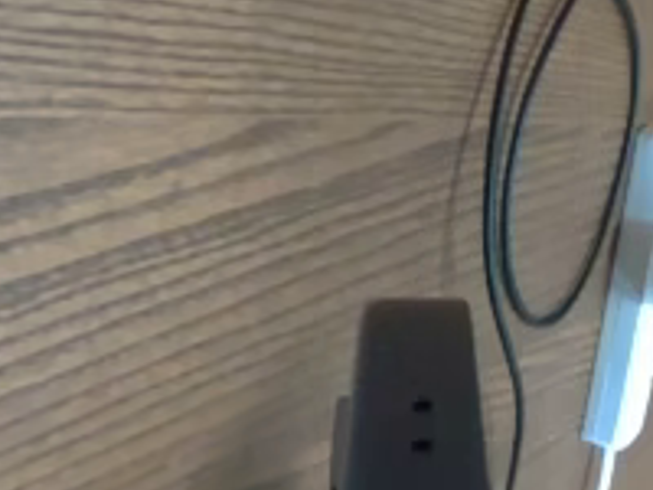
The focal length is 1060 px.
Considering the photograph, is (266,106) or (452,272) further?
(452,272)

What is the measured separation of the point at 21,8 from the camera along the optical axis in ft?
0.851

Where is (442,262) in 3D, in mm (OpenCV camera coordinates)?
(51, 8, 462)

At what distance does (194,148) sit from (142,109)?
2.5cm

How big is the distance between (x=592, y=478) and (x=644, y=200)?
0.675ft

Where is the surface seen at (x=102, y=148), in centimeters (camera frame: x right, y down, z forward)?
(-5.8, -2.5, 28.9)

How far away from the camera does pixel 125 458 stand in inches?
12.59

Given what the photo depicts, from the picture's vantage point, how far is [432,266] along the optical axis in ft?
1.489

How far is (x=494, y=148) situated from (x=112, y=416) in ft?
0.761

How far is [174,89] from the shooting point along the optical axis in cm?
30.6

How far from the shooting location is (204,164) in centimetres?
32.2

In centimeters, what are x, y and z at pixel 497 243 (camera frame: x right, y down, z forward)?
(8.2, 0.0, 50.0)

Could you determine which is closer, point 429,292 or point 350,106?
point 350,106

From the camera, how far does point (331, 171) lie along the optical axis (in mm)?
378

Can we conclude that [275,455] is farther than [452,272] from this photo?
No

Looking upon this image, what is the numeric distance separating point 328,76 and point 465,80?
0.098 m

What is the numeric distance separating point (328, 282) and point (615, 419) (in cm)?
35.1

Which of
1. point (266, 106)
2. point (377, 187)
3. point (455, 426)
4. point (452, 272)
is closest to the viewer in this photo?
point (455, 426)

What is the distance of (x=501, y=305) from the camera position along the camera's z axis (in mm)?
520

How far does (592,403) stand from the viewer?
0.674m

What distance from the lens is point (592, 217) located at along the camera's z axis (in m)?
0.600

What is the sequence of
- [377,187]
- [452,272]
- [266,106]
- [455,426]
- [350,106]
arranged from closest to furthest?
1. [455,426]
2. [266,106]
3. [350,106]
4. [377,187]
5. [452,272]

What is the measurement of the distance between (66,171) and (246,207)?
75 millimetres
